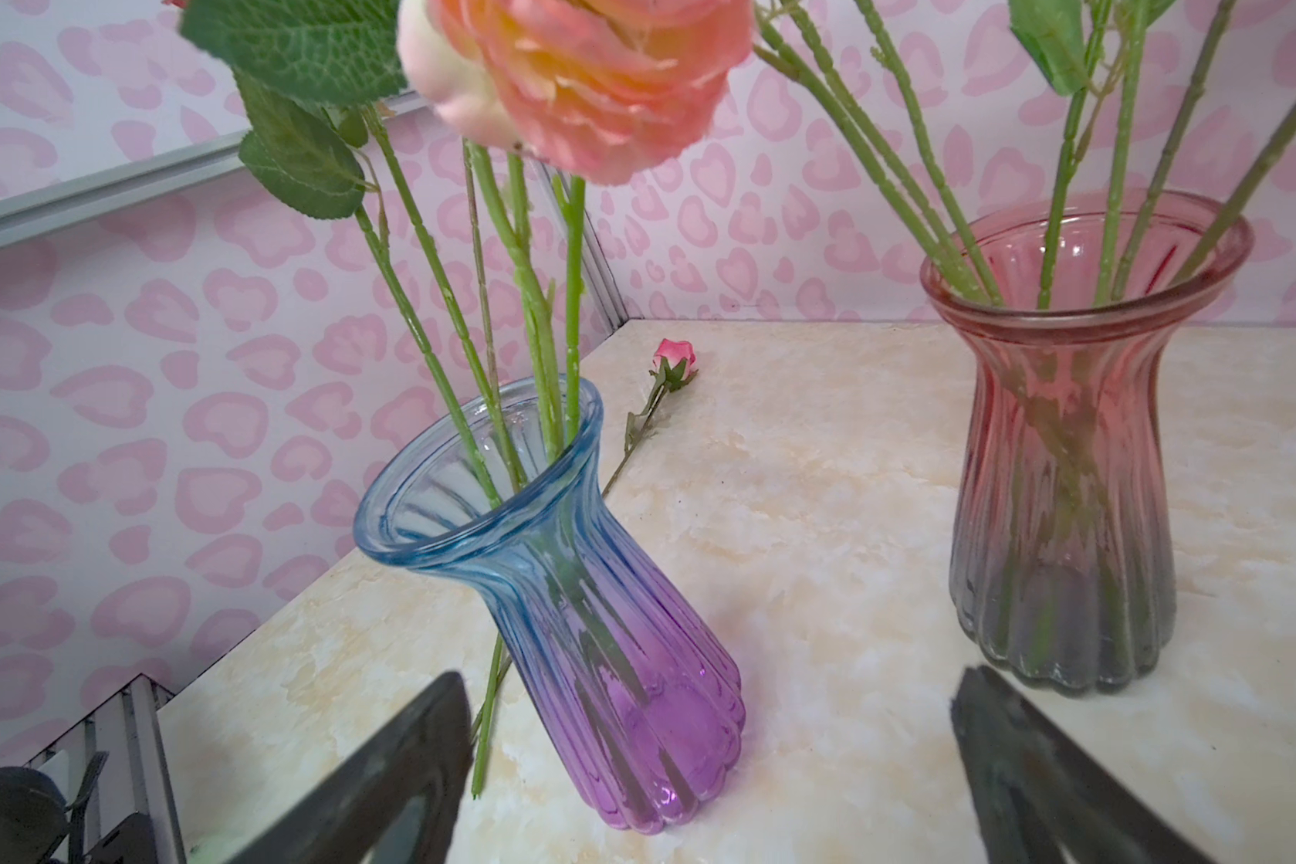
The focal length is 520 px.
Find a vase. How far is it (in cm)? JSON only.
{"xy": [631, 675], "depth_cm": 23.5}
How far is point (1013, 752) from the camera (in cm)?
7.7
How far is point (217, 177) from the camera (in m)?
0.55
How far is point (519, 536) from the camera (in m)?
0.18
